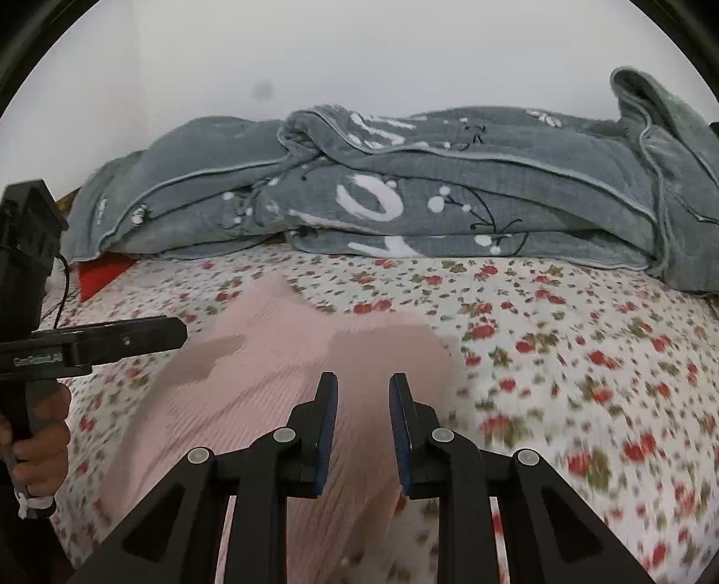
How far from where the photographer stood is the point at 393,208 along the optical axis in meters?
0.374

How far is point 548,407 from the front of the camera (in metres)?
0.162

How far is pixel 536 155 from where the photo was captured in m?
0.291

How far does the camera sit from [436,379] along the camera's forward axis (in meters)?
0.209

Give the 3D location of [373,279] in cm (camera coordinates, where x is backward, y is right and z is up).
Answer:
(-36.7, 1.9, 1.6)

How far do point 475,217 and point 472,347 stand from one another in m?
0.190

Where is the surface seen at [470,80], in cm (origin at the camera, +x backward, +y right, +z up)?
(-48.4, 25.2, 49.5)

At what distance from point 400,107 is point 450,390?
641 mm

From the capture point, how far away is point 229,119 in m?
0.566

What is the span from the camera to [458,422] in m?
0.177

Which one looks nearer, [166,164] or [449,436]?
[449,436]

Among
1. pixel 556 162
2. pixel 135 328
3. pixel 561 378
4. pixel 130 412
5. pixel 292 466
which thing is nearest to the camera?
pixel 292 466

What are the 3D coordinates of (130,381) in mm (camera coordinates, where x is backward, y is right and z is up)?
(-254, -285, -105)

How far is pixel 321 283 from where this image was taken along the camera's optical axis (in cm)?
38.1

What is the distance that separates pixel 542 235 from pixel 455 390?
0.862ft

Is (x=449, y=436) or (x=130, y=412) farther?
(x=130, y=412)

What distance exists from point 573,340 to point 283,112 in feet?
2.650

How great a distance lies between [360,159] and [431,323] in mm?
269

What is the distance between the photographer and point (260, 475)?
0.058 meters

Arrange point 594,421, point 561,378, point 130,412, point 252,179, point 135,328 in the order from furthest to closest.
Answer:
point 252,179
point 130,412
point 561,378
point 594,421
point 135,328

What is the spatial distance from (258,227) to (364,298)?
25.6 centimetres

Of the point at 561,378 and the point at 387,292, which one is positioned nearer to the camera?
the point at 561,378

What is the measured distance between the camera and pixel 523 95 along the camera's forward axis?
18.00 inches
